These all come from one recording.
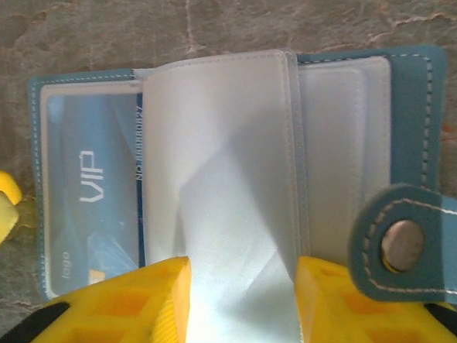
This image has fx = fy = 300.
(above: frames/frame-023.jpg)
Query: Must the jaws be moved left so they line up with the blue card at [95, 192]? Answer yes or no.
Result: Yes
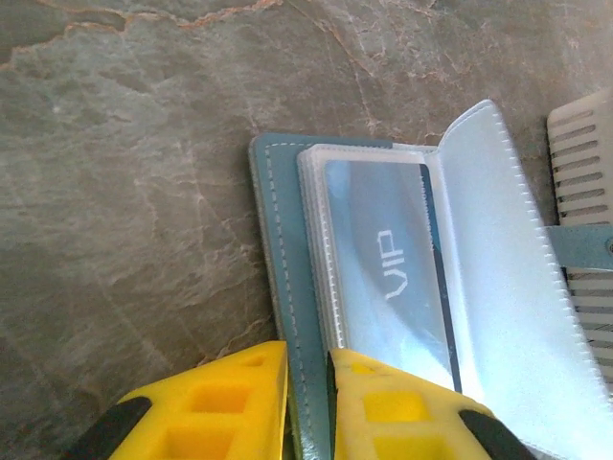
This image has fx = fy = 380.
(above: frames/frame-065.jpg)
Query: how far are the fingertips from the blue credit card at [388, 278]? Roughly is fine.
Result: Looks like 38 millimeters.
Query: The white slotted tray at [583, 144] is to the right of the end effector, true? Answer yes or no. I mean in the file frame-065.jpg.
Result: Yes
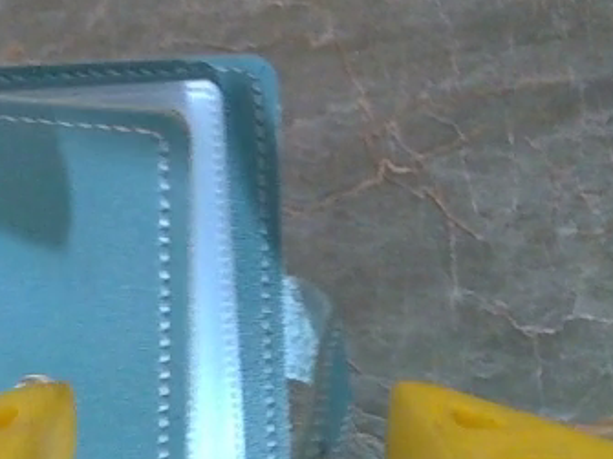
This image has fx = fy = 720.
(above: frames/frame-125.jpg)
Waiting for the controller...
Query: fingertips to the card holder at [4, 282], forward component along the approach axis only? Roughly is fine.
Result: I'd say 25 millimeters.
